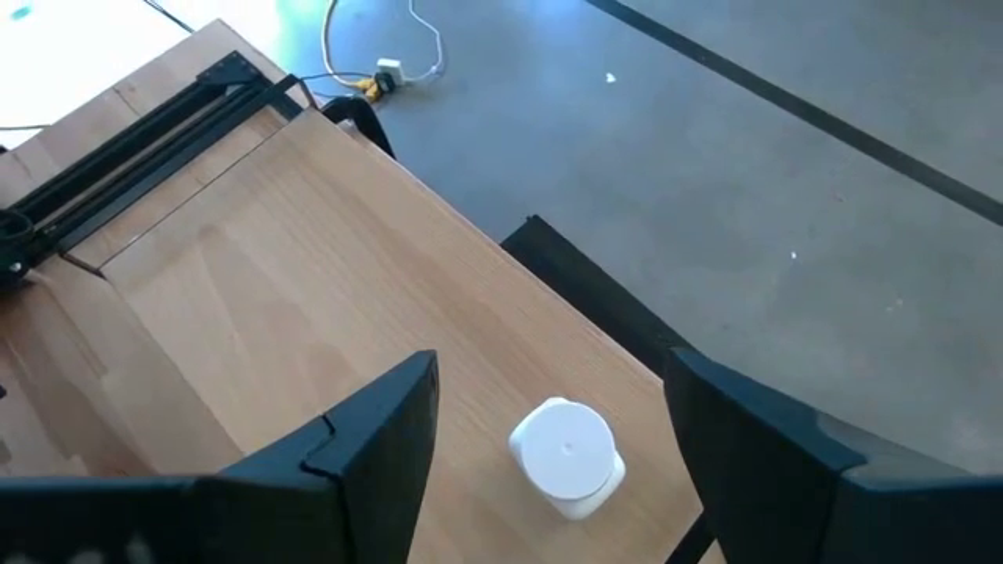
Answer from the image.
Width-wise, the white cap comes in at 38 mm.
